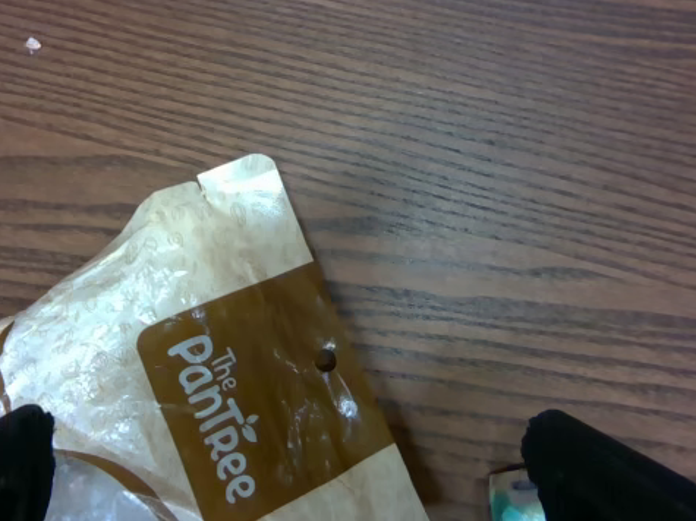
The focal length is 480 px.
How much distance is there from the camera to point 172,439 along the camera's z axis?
143 mm

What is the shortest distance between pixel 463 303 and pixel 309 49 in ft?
0.365

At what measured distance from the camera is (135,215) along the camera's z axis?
6.40 inches

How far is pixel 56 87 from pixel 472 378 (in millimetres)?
197

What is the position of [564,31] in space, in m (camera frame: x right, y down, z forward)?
(0.078, -0.083, 0.178)

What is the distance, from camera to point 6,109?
0.585 ft

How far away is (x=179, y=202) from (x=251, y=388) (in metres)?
0.068

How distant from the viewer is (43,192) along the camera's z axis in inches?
7.03

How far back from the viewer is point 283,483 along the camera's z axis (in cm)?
14.9

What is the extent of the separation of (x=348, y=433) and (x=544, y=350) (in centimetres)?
7.7

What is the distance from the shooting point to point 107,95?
7.02 inches

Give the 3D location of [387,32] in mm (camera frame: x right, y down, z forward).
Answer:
(14, -85, 178)

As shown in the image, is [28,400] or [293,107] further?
[293,107]

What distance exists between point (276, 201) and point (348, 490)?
101 millimetres

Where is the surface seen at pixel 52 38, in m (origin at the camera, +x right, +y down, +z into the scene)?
(-0.119, -0.089, 0.178)

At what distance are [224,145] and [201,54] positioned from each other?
1.45 inches

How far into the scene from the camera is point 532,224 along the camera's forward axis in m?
0.179

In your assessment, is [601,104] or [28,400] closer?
[28,400]

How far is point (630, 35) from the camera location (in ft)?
0.585

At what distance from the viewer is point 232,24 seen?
178 mm
